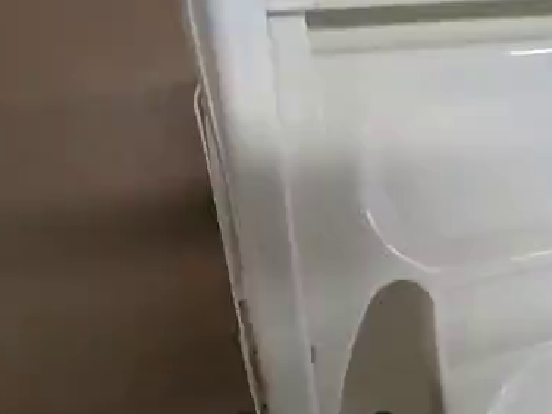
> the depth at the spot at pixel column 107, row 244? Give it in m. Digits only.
0.279
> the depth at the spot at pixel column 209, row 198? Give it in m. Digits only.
0.280
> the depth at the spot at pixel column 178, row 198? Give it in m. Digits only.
0.279
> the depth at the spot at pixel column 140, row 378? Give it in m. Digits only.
0.285
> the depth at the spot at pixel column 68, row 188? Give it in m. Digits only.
0.275
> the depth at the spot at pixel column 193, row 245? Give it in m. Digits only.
0.281
